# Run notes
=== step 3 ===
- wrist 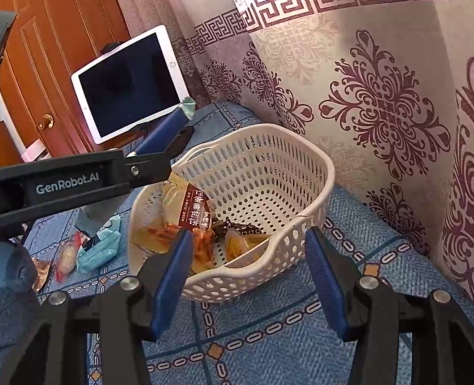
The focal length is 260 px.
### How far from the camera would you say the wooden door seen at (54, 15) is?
0.720 m from the camera.

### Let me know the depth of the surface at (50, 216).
The depth is 0.500 m.

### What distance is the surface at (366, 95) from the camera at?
Depth: 0.206 m.

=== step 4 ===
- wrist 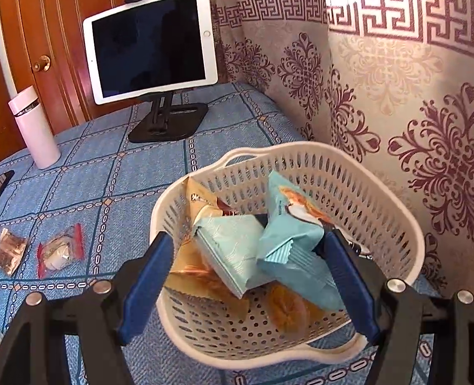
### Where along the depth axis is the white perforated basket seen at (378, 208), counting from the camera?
Its depth is about 0.170 m.

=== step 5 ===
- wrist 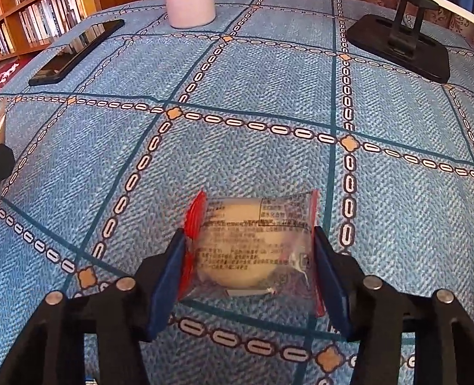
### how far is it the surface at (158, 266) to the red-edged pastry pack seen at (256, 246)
roughly 0.040 m

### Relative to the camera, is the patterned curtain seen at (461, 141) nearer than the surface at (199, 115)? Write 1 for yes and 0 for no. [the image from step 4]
1

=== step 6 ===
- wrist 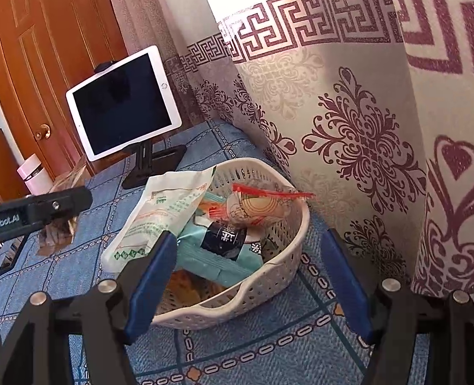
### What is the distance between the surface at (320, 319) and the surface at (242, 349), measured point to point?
Around 0.064 m.

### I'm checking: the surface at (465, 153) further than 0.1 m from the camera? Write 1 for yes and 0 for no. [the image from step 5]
1

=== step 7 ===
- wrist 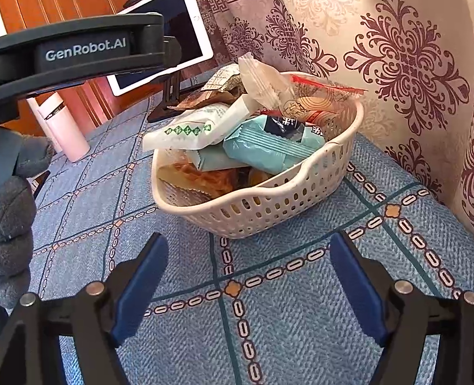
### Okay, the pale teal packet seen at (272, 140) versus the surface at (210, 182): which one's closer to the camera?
Should be the pale teal packet seen at (272, 140).

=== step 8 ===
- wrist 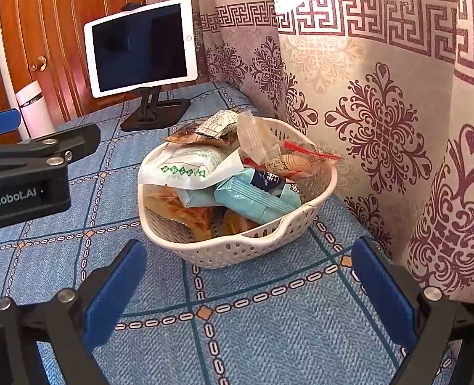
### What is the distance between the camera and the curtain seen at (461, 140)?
Somewhere near 0.093 m.

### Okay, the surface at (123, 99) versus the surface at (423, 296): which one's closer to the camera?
The closer one is the surface at (423, 296).

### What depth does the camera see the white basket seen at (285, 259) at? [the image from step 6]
I'd say 0.153 m.

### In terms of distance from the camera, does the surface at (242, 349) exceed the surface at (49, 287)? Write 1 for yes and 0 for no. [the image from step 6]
0

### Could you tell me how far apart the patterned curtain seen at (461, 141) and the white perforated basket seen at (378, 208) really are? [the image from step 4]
Close to 0.093 m.

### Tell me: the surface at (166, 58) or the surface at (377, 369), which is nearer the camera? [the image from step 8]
Going with the surface at (377, 369).

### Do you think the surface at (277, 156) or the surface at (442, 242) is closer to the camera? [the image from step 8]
Should be the surface at (442, 242).

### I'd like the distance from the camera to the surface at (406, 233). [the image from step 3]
0.252 m or so.

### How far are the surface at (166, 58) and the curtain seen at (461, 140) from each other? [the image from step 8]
Around 0.483 m, point to point.

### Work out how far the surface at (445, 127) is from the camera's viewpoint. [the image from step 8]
Roughly 0.144 m.

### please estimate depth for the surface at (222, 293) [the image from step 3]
0.172 m, roughly.

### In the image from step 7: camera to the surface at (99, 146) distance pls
0.529 m.

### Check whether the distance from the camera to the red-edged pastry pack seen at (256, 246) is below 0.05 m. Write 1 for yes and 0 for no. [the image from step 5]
0

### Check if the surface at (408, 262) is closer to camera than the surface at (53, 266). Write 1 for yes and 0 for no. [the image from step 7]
1

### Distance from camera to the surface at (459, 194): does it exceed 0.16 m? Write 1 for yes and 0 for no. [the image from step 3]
0

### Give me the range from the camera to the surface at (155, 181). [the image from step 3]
Approximately 0.155 m.

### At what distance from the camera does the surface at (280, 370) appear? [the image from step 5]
The camera is 0.093 m from the surface at (280, 370).

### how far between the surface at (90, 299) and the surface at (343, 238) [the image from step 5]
Just about 0.117 m.

